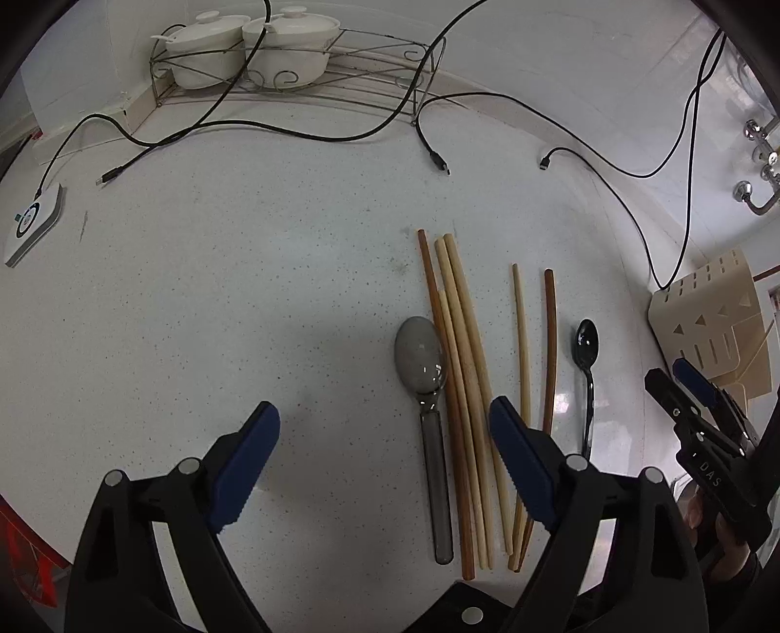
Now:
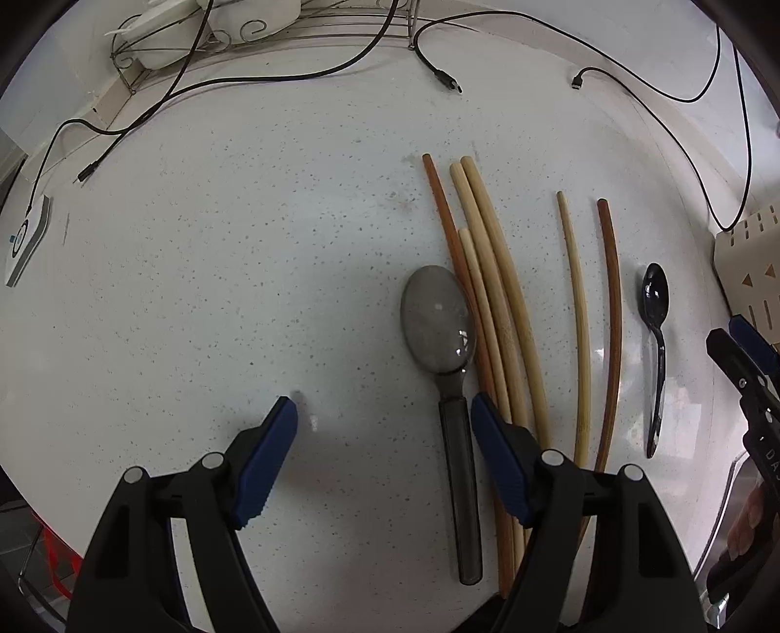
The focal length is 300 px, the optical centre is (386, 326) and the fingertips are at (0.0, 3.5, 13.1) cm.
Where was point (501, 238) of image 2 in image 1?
[468, 299]
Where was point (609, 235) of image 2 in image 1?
[551, 298]
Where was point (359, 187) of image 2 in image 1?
[367, 250]
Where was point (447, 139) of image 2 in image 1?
[435, 216]
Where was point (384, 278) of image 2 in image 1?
[383, 323]
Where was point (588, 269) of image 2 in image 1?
[532, 323]
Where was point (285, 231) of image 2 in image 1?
[310, 277]
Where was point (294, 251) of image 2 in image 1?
[317, 294]
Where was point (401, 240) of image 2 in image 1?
[396, 295]
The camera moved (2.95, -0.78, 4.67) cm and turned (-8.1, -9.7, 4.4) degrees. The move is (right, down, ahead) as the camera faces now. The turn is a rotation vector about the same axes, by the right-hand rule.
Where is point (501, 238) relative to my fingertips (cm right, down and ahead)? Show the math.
In image 1: (468, 299)
Lens distortion: too large to triangulate
Depth ~ 13.8 cm
Right of the camera ~ 5.8 cm
Down from the camera ~ -4.4 cm
Offset = (right, down, depth) - fingertips = (5.8, -4.4, 13.8) - (0.0, 3.5, 13.1) = (5.8, -7.9, 0.7) cm
Would the fingertips close on that exact spot? no
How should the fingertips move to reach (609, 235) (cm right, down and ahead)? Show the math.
In image 1: (551, 298)
Lens distortion: too large to triangulate
Depth ~ 14.7 cm
Right of the camera ~ 14.3 cm
Down from the camera ~ -5.8 cm
Offset = (right, down, depth) - fingertips = (14.3, -5.8, 14.7) - (0.0, 3.5, 13.1) = (14.3, -9.3, 1.6) cm
Would the fingertips close on that exact spot? no
